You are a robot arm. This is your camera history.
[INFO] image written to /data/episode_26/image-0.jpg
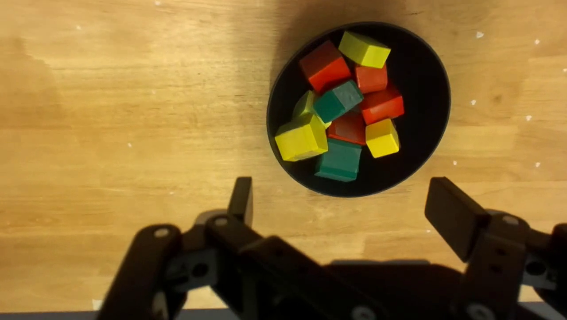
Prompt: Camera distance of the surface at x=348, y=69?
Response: About 31.2 cm

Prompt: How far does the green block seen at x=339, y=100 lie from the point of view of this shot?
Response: About 30.4 cm

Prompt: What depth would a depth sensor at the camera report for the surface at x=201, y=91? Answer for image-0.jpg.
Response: About 35.4 cm

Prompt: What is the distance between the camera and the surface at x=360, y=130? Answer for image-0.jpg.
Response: About 34.4 cm

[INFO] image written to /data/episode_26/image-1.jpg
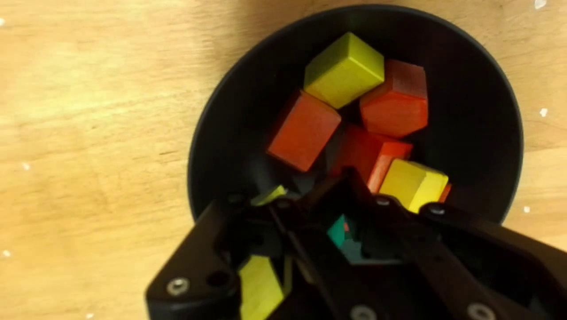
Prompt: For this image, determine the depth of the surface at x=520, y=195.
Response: About 25.0 cm

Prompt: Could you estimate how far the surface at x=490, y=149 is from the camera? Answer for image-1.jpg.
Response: About 18.3 cm

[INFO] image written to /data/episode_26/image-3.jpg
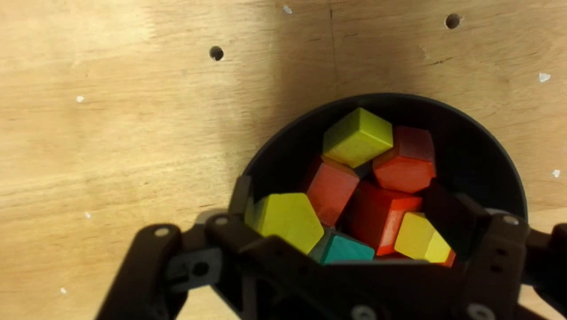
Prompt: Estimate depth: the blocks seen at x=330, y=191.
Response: About 19.9 cm

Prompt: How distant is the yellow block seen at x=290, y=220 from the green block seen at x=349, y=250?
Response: About 4.4 cm

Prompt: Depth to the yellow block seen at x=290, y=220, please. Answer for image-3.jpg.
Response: About 18.1 cm

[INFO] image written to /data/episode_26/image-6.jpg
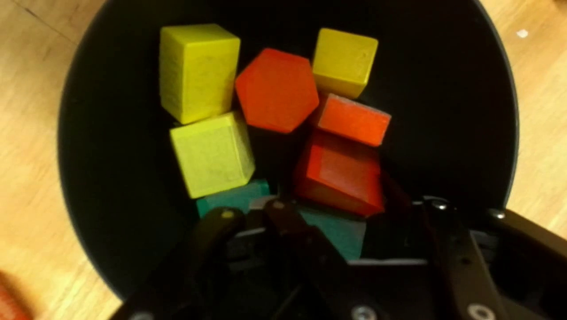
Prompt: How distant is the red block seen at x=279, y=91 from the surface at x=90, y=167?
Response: About 8.2 cm

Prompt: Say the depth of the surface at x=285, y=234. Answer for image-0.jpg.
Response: About 44.7 cm

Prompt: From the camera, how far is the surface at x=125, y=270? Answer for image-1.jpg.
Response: About 24.8 cm

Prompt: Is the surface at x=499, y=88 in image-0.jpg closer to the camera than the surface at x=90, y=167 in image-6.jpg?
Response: No

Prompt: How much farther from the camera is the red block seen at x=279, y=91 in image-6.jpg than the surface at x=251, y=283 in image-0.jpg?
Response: 4.6 cm

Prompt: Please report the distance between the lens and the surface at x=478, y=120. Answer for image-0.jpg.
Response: About 37.6 cm

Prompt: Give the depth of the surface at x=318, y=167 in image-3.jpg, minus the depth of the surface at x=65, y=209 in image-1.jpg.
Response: -3.1 cm

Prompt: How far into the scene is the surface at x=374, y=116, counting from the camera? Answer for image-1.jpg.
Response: About 19.0 cm

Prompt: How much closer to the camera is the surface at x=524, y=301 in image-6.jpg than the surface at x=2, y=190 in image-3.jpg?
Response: 14.2 cm

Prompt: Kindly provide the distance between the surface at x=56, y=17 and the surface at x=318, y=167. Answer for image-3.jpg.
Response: About 19.9 cm

